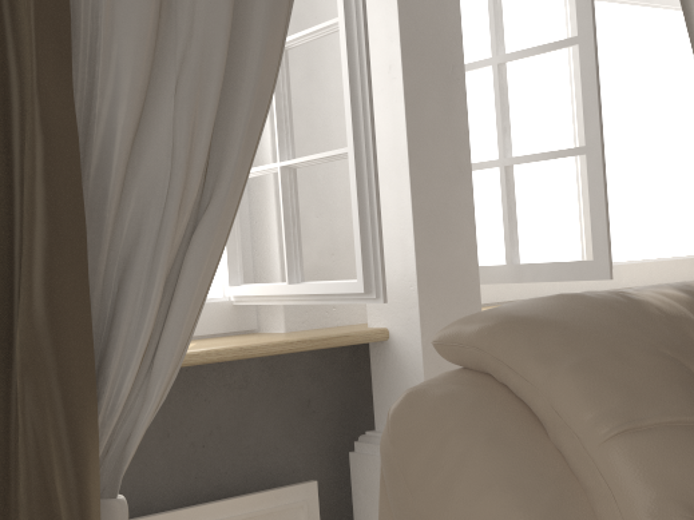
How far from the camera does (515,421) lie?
1.63 meters

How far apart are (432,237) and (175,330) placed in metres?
0.98

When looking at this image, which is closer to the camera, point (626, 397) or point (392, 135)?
point (626, 397)

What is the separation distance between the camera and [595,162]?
287 cm

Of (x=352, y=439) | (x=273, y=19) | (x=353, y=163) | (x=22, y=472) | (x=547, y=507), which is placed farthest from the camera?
(x=352, y=439)

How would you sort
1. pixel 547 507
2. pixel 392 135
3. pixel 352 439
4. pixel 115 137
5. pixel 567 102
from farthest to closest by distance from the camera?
pixel 567 102, pixel 352 439, pixel 392 135, pixel 115 137, pixel 547 507

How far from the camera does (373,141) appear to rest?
244cm

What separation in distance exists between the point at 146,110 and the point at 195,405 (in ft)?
3.28

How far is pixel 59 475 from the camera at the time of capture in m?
1.79

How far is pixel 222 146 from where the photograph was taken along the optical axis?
2.10m

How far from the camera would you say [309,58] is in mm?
3062

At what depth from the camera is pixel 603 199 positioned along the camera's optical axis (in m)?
2.86

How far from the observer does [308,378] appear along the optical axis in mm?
3018

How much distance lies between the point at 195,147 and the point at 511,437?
763mm

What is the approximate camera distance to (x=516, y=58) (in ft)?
10.1

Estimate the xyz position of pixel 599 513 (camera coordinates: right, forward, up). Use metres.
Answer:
(0.33, 1.53, -0.33)

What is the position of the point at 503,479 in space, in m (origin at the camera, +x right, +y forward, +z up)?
(0.21, 1.55, -0.29)

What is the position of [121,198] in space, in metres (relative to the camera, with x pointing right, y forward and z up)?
(-0.37, 1.99, 0.10)

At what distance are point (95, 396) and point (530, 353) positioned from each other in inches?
26.4

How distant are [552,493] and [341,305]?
160 centimetres

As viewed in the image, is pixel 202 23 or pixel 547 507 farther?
pixel 202 23

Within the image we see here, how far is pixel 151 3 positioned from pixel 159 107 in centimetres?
18

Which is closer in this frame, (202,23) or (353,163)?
(202,23)
